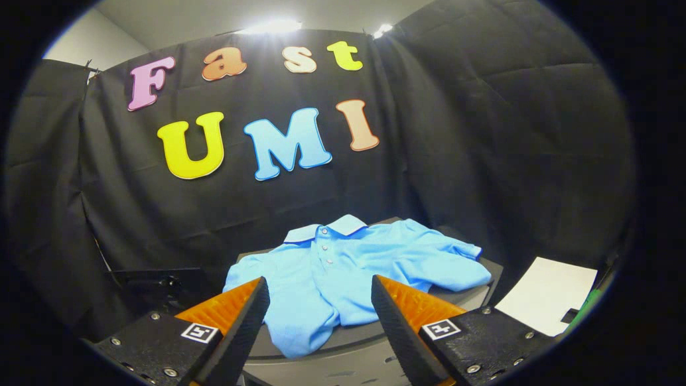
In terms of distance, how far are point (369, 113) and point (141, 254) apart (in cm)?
141.1

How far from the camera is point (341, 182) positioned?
1.024 m

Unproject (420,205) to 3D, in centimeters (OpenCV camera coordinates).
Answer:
(41.8, 7.6, 111.0)

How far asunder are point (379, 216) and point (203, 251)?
87.4cm

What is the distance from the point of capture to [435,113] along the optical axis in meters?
0.940

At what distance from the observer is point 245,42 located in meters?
0.821

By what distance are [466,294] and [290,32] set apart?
1.501 metres

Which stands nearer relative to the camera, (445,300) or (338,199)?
(445,300)

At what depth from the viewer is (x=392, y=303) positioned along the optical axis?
0.355 ft

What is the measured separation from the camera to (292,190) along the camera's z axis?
3.072ft

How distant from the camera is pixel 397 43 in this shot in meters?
0.975

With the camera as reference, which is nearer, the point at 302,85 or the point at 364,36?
the point at 302,85

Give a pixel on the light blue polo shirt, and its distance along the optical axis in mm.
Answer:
(350,266), 276 mm

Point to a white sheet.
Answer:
(547,293)

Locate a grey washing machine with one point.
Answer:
(350,366)

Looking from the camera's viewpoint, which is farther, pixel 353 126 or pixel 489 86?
pixel 353 126

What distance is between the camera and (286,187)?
3.042 feet

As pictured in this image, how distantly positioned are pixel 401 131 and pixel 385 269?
103.5cm

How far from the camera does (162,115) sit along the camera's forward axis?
2.233 ft

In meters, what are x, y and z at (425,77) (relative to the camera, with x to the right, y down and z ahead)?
(0.447, -0.679, 0.918)
